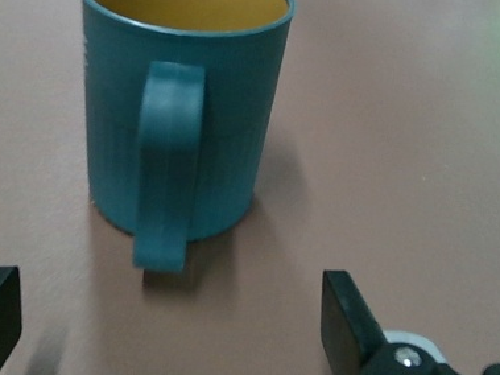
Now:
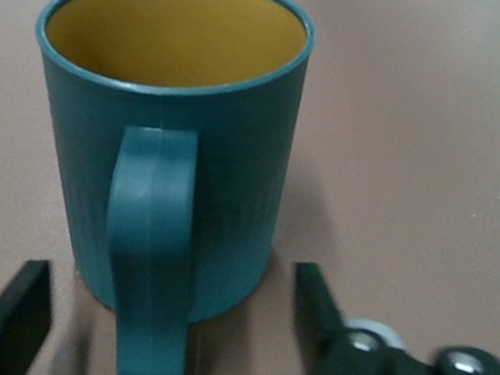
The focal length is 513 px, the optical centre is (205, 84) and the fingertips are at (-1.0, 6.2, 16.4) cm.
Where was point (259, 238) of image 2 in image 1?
[245, 173]
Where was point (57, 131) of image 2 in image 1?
[90, 72]
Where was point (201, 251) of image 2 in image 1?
[200, 174]
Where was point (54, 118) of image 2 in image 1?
[89, 61]
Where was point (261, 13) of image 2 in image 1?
out of view
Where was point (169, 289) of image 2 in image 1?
[180, 181]
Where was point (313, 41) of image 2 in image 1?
[294, 9]
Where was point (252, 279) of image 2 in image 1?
[238, 211]
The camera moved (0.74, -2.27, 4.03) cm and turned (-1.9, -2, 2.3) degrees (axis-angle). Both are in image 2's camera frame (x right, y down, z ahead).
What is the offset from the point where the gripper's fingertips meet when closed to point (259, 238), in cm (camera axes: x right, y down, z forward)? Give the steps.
Same point in image 1: (245, 173)
Lens distortion: small
Without the rotation = (245, 173) rotated by (1.9, 2, -2.3) degrees = (266, 154)
Parallax in y = 154 - 238 = -84 px
Pixels from centre = 154 - 84 = 70 px
Depth = (focal length * move down - pixels from centre * move ahead) / parallax = (513 * (-2.27) - 70 * 4.03) / (-84) = (-1164.51 - 282.1) / (-84) = -1446.61 / (-84) = 17.2 cm
Right of the camera = (x - centre x) * depth / focal length = (259 - 205) * 17.2 / 513 = 1.8 cm
Down from the camera = (y - centre y) * depth / focal length = (238 - 84) * 17.2 / 513 = 5.2 cm
Offset = (right, down, depth) - fingertips = (1.8, 5.2, 17.2) - (-1.0, 6.2, 16.4) = (2.8, -1.0, 0.8) cm
Would closing now pinch that exact spot? maybe
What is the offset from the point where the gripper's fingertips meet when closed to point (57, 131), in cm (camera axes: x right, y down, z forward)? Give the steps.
Same point in image 1: (90, 72)
Lens distortion: small
Without the rotation = (90, 72) rotated by (1.9, 2, -2.3) degrees = (108, 59)
Parallax in y = 59 - 131 = -72 px
Pixels from centre = 59 - 84 = -25 px
Depth = (focal length * move down - pixels from centre * move ahead) / parallax = (513 * (-2.27) - (-25) * 4.03) / (-72) = (-1164.51 - (-100.75)) / (-72) = -1063.76 / (-72) = 14.8 cm
Right of the camera = (x - centre x) * depth / focal length = (57 - 205) * 14.8 / 513 = -4.3 cm
Down from the camera = (y - centre y) * depth / focal length = (131 - 84) * 14.8 / 513 = 1.4 cm
Offset = (right, down, depth) - fingertips = (-4.3, 1.4, 14.8) - (-1.0, 6.2, 16.4) = (-3.3, -4.8, -1.6) cm
Would closing now pinch that exact spot? no
